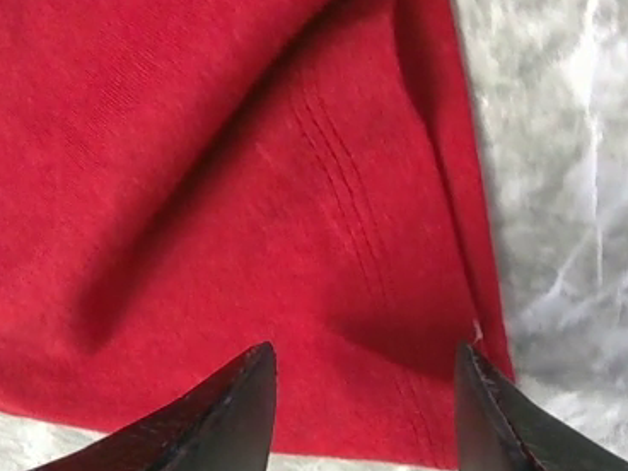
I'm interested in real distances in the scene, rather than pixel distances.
[INFO] the spot at pixel (x=340, y=395) / the spot at pixel (x=335, y=147) distance: 0.07 m
[INFO] Euclidean distance the spot at pixel (x=581, y=239) to the spot at pixel (x=616, y=417): 0.05 m
[INFO] the spot at pixel (x=340, y=395) camera distance: 0.17 m
[INFO] farther one between the spot at pixel (x=407, y=366) and the spot at pixel (x=581, y=239): the spot at pixel (x=407, y=366)
